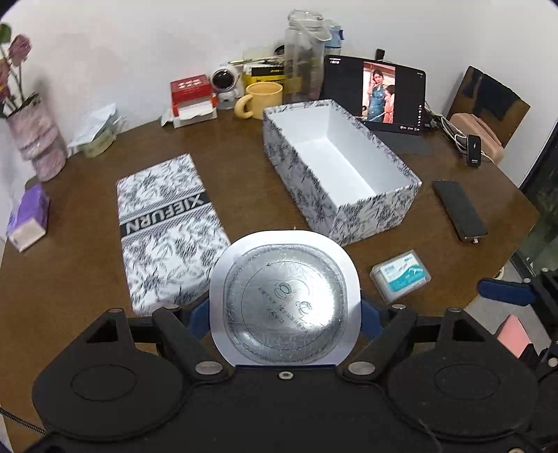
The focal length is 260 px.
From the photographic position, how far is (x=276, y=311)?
0.402 feet

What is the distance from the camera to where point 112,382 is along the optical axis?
1.80 inches

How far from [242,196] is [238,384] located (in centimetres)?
41.6

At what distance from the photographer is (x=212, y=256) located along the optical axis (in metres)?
0.33

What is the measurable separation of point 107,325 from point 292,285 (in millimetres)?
87

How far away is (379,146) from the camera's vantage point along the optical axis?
0.41 meters

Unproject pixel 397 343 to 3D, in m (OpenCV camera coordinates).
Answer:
(0.034, 0.035, 0.069)

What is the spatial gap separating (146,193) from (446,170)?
2.139 ft

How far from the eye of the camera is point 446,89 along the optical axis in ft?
3.39

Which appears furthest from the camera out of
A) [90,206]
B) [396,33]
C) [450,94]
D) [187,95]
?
[450,94]

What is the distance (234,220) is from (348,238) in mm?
183

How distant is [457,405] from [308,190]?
34.8 cm

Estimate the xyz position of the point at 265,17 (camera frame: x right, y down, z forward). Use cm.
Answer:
(-5.7, -59.8, 55.1)

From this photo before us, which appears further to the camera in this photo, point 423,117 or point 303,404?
point 423,117

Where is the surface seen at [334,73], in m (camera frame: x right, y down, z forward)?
(0.118, -0.378, 0.541)

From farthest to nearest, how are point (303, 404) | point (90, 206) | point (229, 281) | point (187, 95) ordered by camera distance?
point (187, 95) > point (90, 206) > point (229, 281) > point (303, 404)

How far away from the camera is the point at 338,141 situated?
0.53 meters

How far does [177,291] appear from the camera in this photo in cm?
30.0

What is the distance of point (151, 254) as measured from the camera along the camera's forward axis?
0.33 meters

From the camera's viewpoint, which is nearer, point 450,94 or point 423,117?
point 423,117

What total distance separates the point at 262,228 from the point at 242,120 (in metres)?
0.35

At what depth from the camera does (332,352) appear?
0.380ft

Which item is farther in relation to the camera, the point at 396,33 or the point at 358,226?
the point at 396,33
